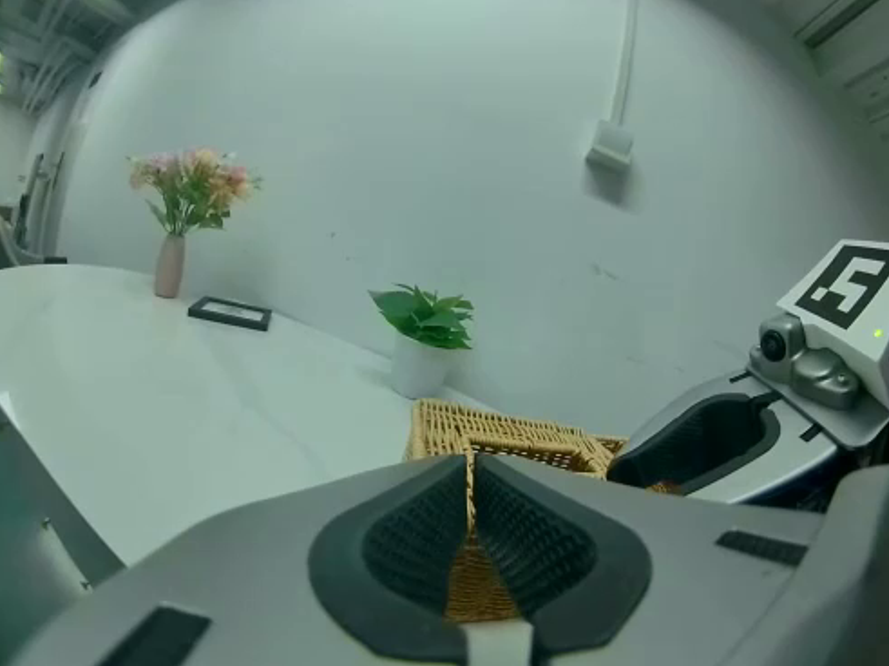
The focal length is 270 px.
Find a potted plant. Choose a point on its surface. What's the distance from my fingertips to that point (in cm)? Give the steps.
Where the fingertips would meet: pixel (491, 448), depth ~ 11.0 cm
Potted plant: pixel (428, 321), depth ~ 40.9 cm
Ahead = object depth - fingertip depth = 40.9 - 11.0 = 29.9 cm
Right of the fingertips ~ -7.4 cm
Down from the fingertips ~ -5.5 cm
Total distance = sqrt(ahead**2 + right**2 + down**2) = sqrt(29.9**2 + (-7.4)**2 + (-5.5)**2) = 31.3 cm
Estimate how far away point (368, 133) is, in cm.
55.3
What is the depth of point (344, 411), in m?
0.32
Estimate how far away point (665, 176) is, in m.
0.54
